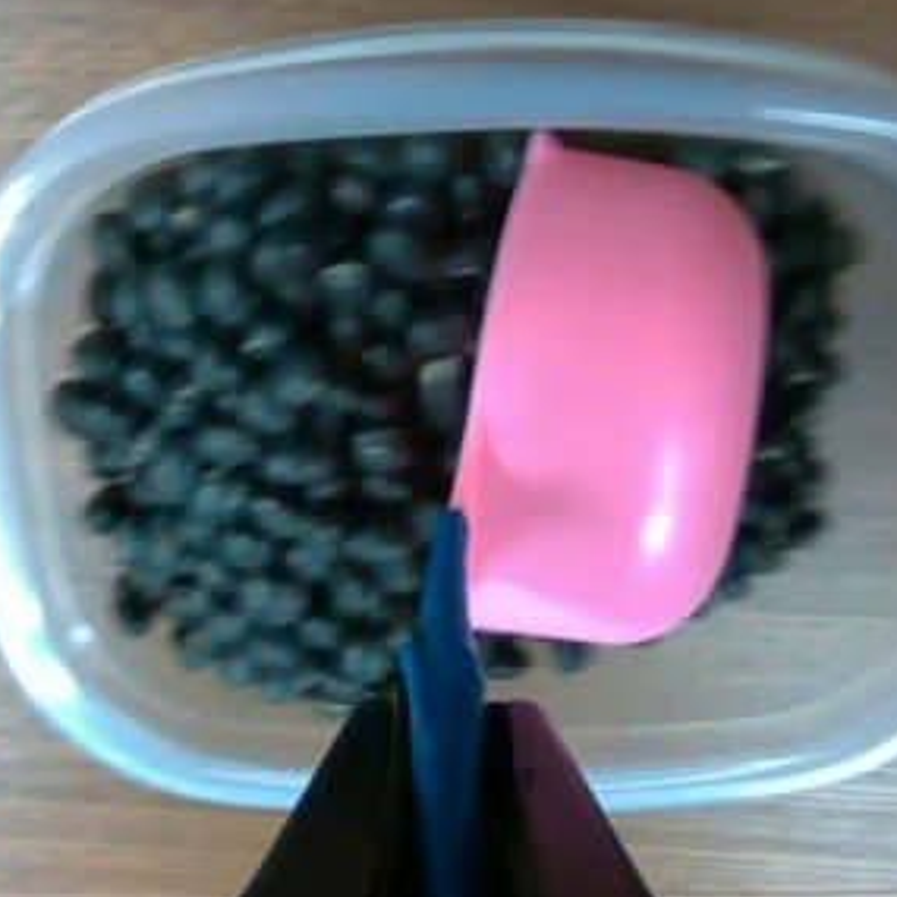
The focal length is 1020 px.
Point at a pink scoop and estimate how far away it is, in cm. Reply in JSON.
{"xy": [621, 350], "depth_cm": 13.8}
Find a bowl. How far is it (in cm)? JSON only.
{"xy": [801, 687], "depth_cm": 25.0}
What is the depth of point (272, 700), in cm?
17.4
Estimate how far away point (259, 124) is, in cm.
13.0
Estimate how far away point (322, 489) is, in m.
0.156
